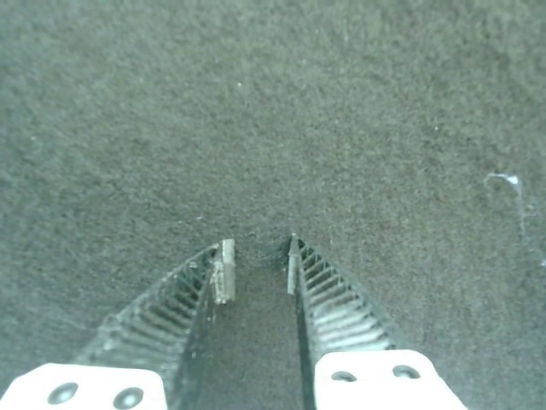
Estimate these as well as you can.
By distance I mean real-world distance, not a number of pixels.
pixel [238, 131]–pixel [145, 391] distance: 9.3 cm
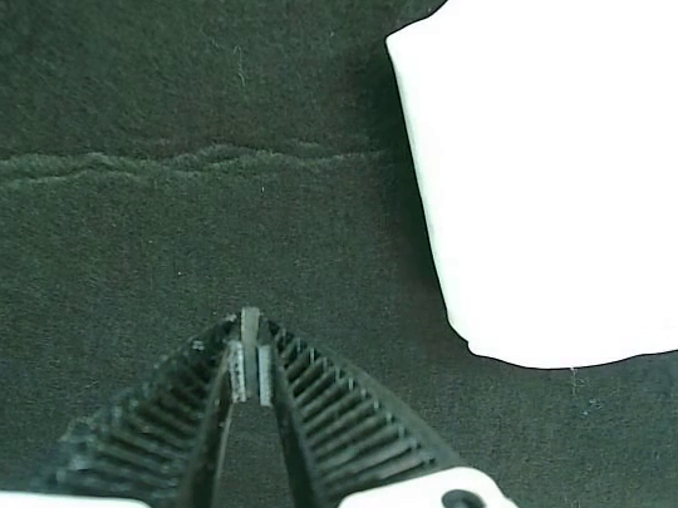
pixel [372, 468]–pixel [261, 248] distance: 13.6 cm
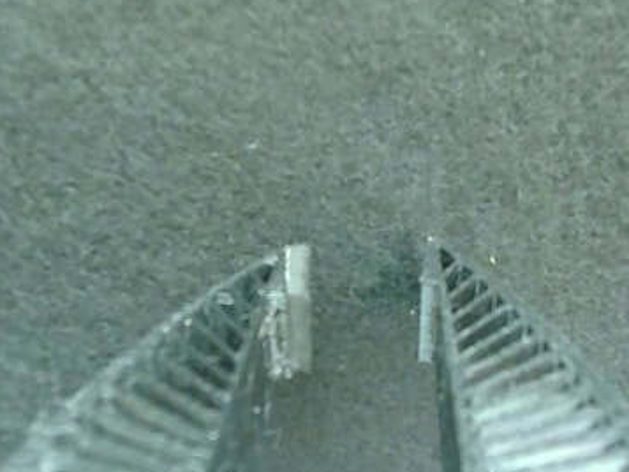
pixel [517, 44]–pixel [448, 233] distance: 3.8 cm
